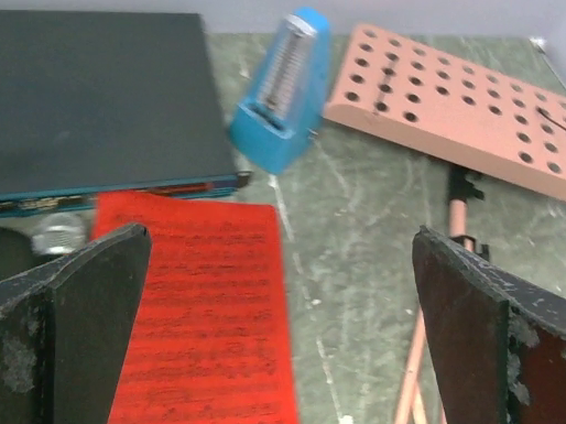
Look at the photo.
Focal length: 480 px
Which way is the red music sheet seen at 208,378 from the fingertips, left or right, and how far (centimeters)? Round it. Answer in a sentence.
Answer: The off-center distance of the red music sheet seen at 208,378 from the gripper centerline is 8 cm to the left.
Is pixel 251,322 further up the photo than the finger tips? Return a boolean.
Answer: False.
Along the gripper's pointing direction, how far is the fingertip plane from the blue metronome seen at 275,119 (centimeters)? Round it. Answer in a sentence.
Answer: In the gripper's forward direction, the gap from the tips to the blue metronome seen at 275,119 measures 34 cm.
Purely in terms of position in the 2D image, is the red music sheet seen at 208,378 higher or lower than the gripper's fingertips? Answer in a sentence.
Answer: In the 2D image, the red music sheet seen at 208,378 appears lower than the gripper's fingertips.
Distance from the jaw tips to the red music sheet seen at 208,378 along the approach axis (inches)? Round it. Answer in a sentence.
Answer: The red music sheet seen at 208,378 lies ahead of the gripper tips, along the gripper axis, by 2 in.
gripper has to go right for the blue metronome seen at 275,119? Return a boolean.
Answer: False
